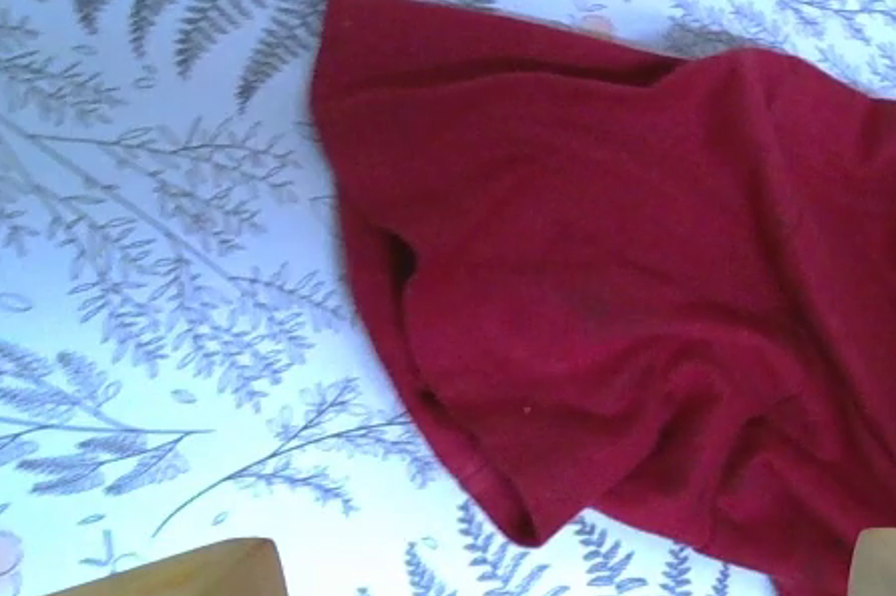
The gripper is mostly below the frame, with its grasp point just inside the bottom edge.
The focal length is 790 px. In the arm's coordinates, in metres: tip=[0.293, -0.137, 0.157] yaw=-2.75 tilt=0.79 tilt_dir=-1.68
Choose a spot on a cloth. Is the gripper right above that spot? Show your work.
Cloth: pixel (704, 302)
Going straight down, the gripper lands at: (348, 507)
Error right in the image ≈ 0.112 m
Error up in the image ≈ 0.063 m
Image right, in the arm's axes = (cos(yaw), sin(yaw)) = (cos(-2.75), sin(-2.75)) = (-0.924, -0.382)
Image up, in the arm's axes = (-sin(yaw), cos(yaw)) = (0.382, -0.924)
Move = error right × image right + error up × image up = 0.112 × (-0.924, -0.382) + 0.063 × (0.382, -0.924) = (-0.079, -0.101) m
Target = tip + move = (0.293, -0.137) + (-0.079, -0.101) = (0.214, -0.238) m
Length of the move = √((-0.079)² + (-0.101)²) = 0.128 m
Lined up (within 0.02 m)? 0.128 ≥ 0.02, so no
